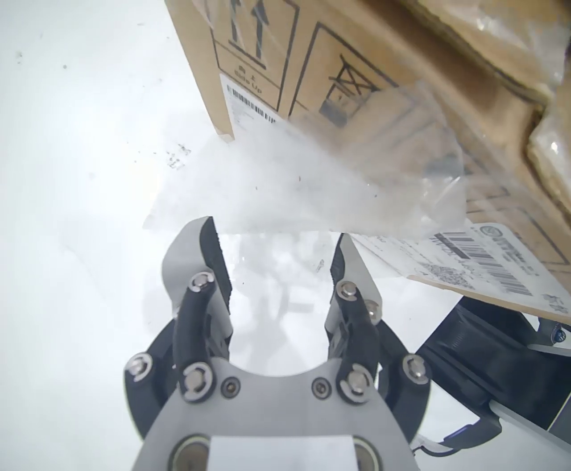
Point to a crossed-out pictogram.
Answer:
[349, 88]

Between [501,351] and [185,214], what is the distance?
86.8cm

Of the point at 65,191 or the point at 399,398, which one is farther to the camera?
the point at 65,191

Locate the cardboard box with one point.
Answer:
[277,66]

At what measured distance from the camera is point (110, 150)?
18.7 centimetres

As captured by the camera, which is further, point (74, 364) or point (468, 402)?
point (468, 402)

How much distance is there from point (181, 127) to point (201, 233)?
0.148 metres

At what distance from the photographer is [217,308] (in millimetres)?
84

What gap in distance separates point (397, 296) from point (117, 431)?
319 millimetres

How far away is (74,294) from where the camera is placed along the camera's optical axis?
18.7 centimetres

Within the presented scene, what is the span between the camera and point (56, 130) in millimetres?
180

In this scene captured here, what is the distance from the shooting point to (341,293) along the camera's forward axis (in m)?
0.087

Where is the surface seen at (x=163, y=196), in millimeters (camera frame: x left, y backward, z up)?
(106, -193, 39)

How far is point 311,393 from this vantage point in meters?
0.059

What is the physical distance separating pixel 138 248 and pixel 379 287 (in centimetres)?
24.1

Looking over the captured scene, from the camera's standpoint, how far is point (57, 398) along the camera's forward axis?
187 mm

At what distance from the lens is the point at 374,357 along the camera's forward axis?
0.066 metres

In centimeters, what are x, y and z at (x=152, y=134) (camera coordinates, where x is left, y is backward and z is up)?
(11.5, -19.0, 9.5)

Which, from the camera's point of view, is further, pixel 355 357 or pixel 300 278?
pixel 300 278
